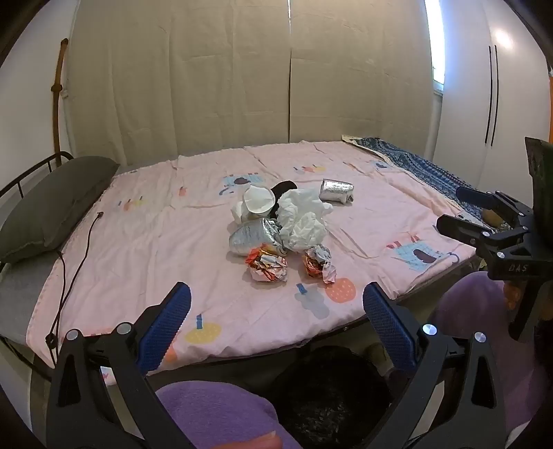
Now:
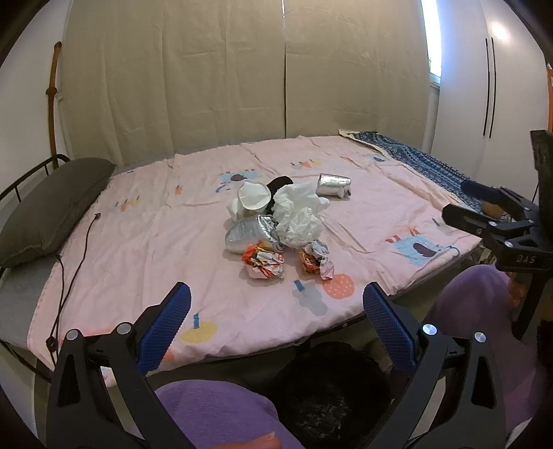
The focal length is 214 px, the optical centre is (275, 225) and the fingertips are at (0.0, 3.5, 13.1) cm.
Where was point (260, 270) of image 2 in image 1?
[263, 273]
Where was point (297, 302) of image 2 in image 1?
[299, 305]
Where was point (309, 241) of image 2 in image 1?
[312, 245]
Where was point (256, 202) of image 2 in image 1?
[261, 206]
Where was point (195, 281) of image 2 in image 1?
[198, 282]
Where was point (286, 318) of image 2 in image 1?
[289, 321]
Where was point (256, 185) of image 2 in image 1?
[261, 189]
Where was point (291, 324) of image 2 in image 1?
[293, 327]
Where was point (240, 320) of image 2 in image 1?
[243, 322]
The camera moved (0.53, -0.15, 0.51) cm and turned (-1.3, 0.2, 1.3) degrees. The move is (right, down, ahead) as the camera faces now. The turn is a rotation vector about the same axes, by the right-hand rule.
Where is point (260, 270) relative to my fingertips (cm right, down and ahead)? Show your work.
Same point in image 1: (263, 273)
Lens distortion: small
Corrected for the turn = (263, 273) rotated by (1.3, -0.2, -1.3) degrees = (263, 268)
Disparity in x = 263 − 260 = 3 px, too small to triangulate
Depth by eye ≈ 27.9 cm
Right of the camera = (x − centre x) × depth / focal length = (260 − 275) × 27.9 / 214 = -2.0 cm
Down from the camera = (y − centre y) × depth / focal length = (270 − 225) × 27.9 / 214 = 5.9 cm
From the fingertips = (right, down, depth) − fingertips = (-2.0, 5.9, 27.9) − (0.0, 3.5, 13.1) = (-2.0, 2.4, 14.8) cm
Between the fingers? no
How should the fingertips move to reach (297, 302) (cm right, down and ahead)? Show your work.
Same point in image 1: (299, 305)
Lens distortion: small
Corrected for the turn = (299, 305) rotated by (1.3, -0.2, -1.3) degrees = (300, 299)
Disparity in x = 300 − 297 = 3 px, too small to triangulate
Depth by eye ≈ 25.1 cm
Right of the camera ≈ 2.6 cm
Down from the camera ≈ 9.5 cm
From the fingertips = (right, down, depth) − fingertips = (2.6, 9.5, 25.1) − (0.0, 3.5, 13.1) = (2.6, 6.0, 12.0) cm
Between the fingers? no
